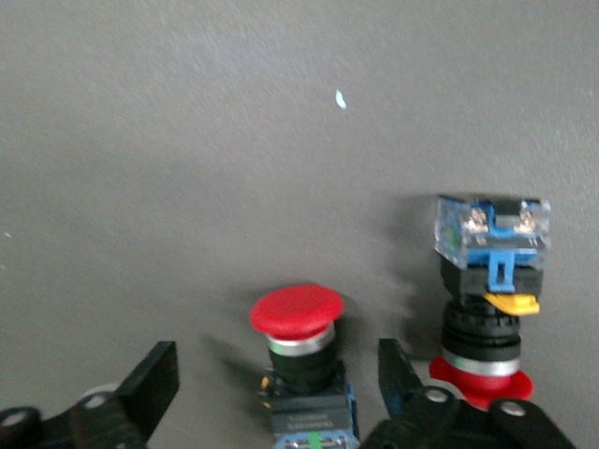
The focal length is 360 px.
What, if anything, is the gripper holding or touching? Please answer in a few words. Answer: Nothing is clearly held.
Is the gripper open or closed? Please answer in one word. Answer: Open
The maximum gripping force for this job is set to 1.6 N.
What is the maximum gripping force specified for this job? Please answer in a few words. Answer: 1.6 N
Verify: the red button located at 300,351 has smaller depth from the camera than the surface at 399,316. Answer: Yes
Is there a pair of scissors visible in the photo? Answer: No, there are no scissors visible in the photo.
